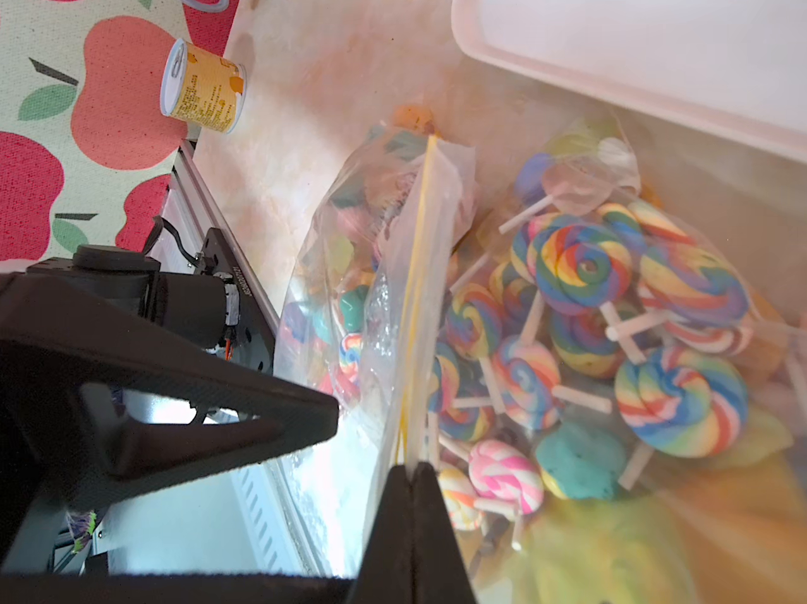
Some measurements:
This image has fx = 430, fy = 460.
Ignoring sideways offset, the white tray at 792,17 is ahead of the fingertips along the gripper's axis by 3 in.
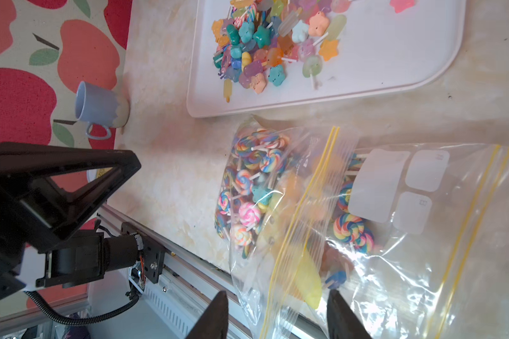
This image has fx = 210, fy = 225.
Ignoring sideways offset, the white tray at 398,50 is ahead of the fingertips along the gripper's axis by 7 in.
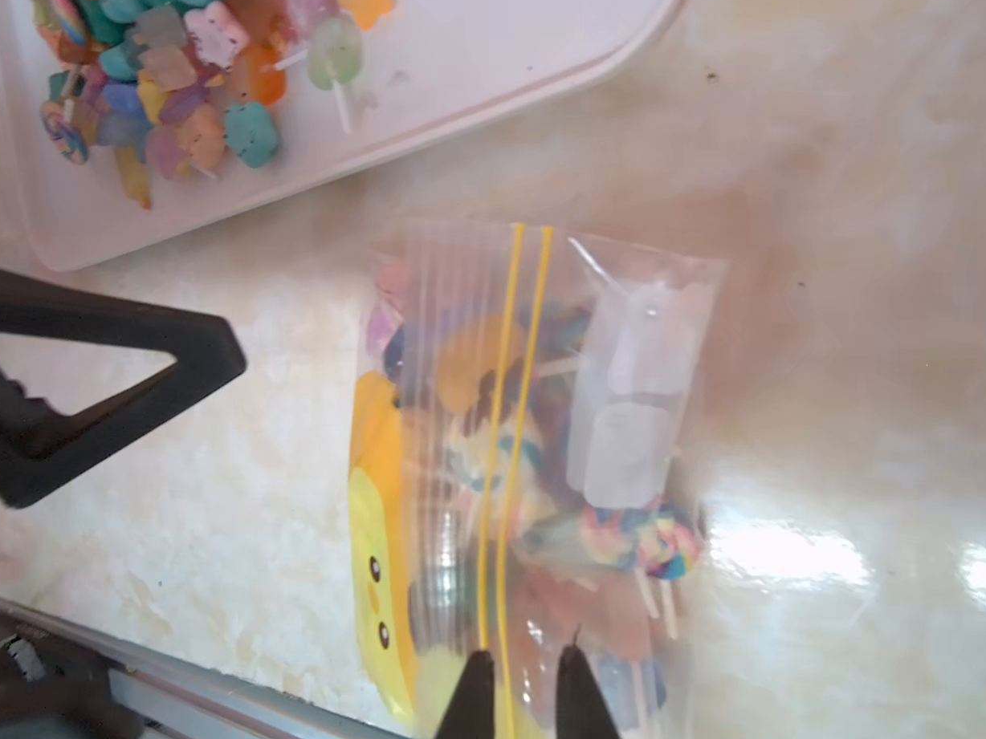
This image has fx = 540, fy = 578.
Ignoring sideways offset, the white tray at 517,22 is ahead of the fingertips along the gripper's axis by 5 in.
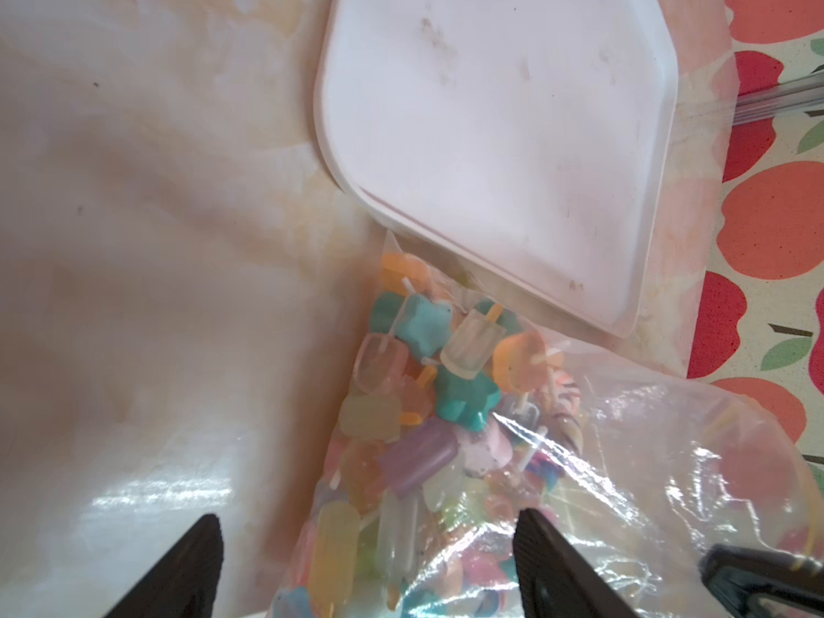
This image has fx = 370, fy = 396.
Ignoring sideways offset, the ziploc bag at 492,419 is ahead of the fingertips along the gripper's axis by 2 in.
